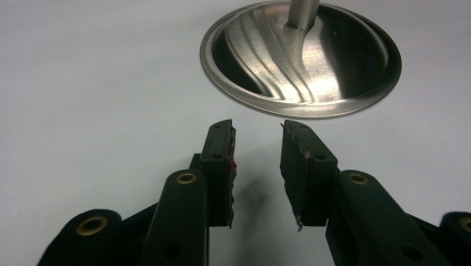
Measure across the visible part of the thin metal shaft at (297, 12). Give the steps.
Physical span ≈ 1.7 cm
Endpoints: (288, 10), (314, 16)
Span in the image = sqrt((314 - 288)^2 + (16 - 10)^2) = 27 px
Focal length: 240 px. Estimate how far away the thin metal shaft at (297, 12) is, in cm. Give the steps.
Depth = focal length * physical span / span in the image = 240 * 1.7 / 27 = 15.1 cm
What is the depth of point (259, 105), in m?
0.15
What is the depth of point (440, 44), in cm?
18.3
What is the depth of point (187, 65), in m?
0.18
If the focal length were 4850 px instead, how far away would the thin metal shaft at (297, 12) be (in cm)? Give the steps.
Depth = focal length * physical span / span in the image = 4850 * 1.7 / 27 = 305.4 cm
